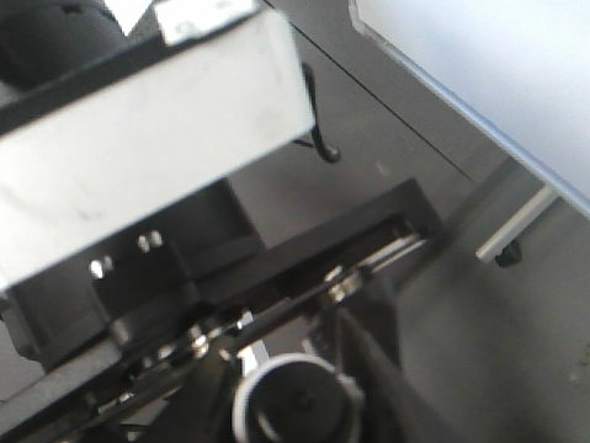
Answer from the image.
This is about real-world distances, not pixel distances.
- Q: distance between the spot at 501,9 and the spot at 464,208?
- around 84 cm
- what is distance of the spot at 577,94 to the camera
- around 41 cm
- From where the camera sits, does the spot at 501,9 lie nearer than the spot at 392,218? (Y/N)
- N
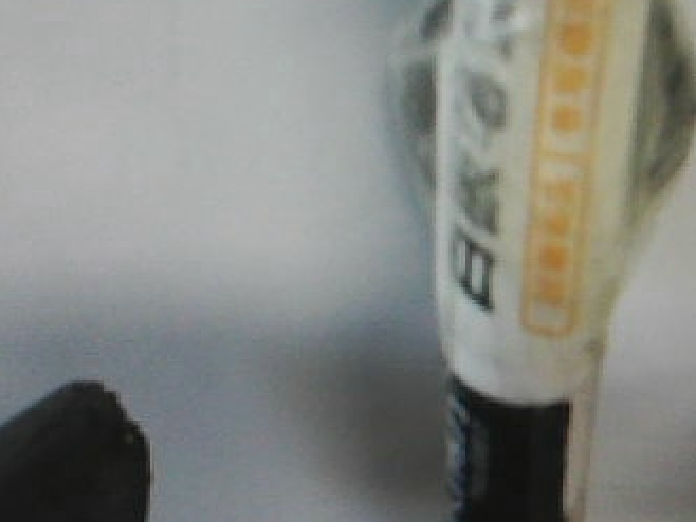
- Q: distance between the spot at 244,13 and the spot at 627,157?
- around 4 cm
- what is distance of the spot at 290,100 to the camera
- around 11 cm
